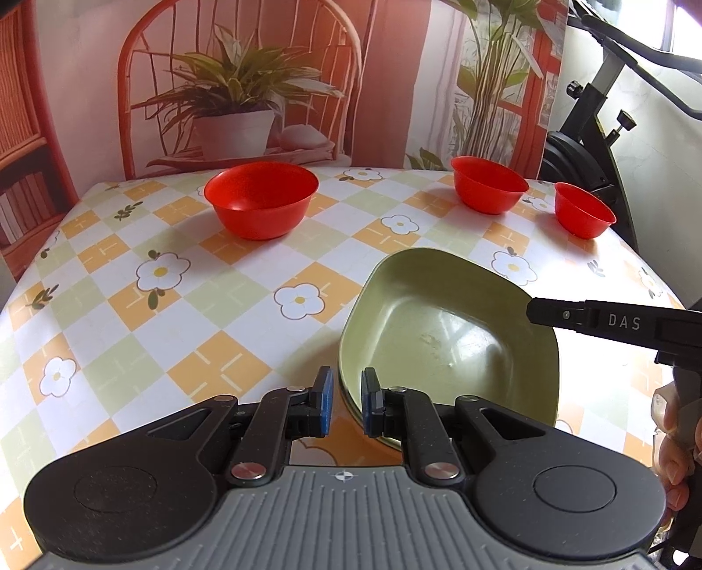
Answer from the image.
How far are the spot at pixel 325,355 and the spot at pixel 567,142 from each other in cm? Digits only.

93.4

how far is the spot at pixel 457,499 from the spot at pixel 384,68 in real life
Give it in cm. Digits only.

64.3

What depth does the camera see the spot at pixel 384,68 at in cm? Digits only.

49.7

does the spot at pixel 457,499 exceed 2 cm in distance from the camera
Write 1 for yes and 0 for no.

1

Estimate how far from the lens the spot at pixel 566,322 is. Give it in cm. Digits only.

15.6

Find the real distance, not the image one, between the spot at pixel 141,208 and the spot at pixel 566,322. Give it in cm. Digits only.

48.7

